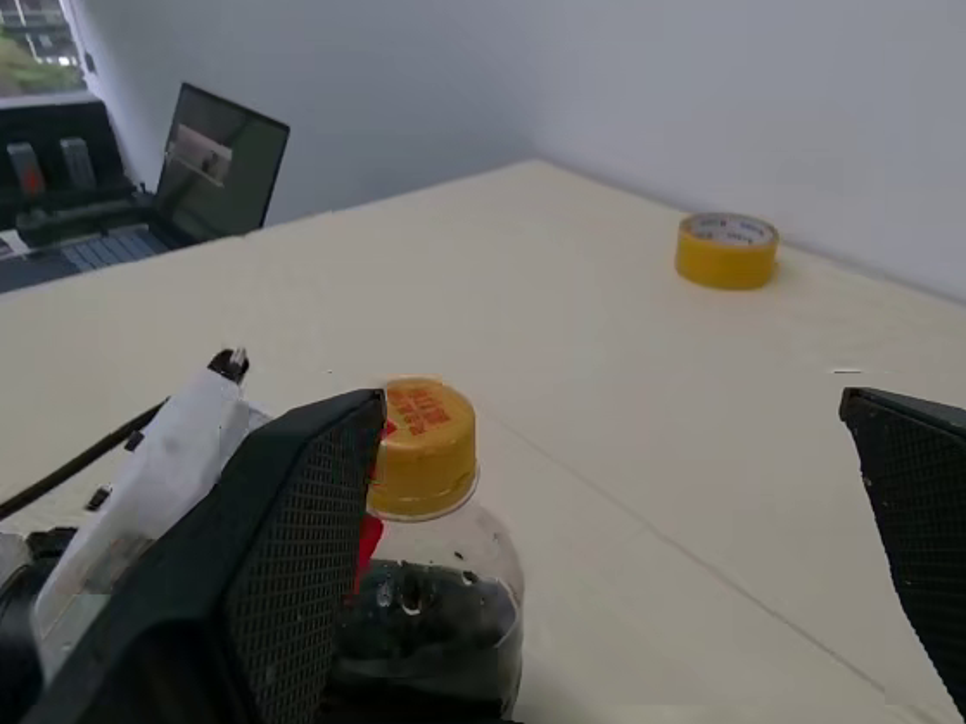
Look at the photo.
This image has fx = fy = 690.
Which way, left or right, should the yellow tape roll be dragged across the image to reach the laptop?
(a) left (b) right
a
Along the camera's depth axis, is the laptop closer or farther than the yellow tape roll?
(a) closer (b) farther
b
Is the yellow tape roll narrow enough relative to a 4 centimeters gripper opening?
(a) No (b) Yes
a
